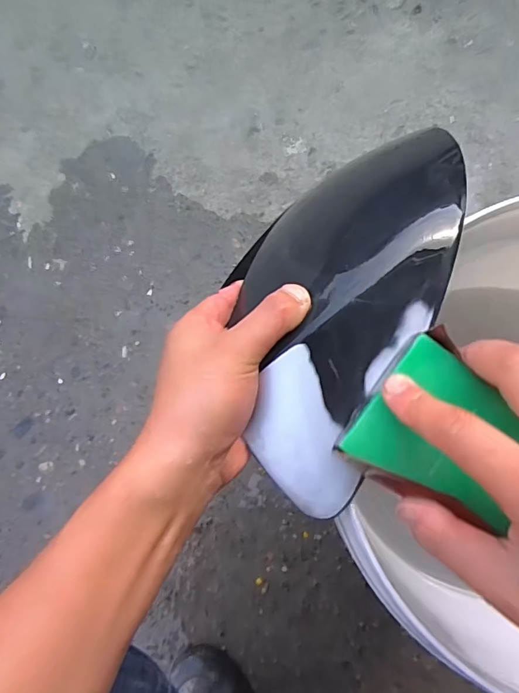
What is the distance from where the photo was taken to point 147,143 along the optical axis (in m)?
0.67

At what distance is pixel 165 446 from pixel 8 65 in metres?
0.73

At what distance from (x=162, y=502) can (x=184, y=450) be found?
0.093 ft

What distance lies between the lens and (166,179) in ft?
2.18

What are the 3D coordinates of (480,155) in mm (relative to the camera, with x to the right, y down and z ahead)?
(303, -262, 623)

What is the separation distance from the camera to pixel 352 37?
26.74 inches

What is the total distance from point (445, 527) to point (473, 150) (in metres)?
0.58

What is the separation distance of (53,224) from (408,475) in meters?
0.61

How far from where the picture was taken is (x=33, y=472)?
1.939 ft

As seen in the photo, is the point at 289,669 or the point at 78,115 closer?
the point at 289,669

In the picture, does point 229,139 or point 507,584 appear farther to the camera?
point 229,139

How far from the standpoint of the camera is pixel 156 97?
67.8 cm

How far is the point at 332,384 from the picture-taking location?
0.25 meters

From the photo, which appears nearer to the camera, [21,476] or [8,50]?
[21,476]

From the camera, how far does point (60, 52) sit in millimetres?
690

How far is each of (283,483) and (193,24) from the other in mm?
723

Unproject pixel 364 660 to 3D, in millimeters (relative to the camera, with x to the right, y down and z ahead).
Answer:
(125, 373, 542)

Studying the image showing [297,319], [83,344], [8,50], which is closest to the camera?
[297,319]

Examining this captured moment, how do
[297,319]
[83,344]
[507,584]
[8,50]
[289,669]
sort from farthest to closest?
[8,50] > [83,344] > [289,669] > [297,319] > [507,584]

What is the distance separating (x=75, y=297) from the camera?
0.64 meters

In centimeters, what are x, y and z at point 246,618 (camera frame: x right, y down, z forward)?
(-1.5, 33.2, 55.7)

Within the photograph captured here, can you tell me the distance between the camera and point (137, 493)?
0.22m

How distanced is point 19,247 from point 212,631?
0.56m
